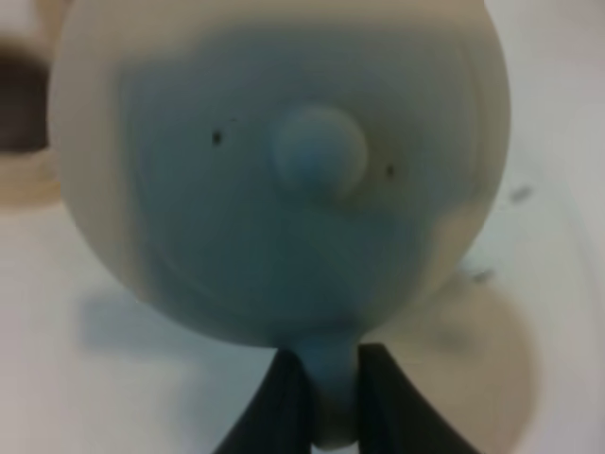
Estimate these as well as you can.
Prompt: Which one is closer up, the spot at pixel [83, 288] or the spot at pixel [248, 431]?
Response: the spot at pixel [248, 431]

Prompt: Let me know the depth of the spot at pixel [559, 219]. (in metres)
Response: about 0.345m

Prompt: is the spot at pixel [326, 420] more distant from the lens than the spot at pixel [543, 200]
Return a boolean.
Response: false

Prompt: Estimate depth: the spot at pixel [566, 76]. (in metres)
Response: about 0.363m

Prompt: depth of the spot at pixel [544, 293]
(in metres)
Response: about 0.338m

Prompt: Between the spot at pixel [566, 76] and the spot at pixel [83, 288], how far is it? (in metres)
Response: about 0.307m

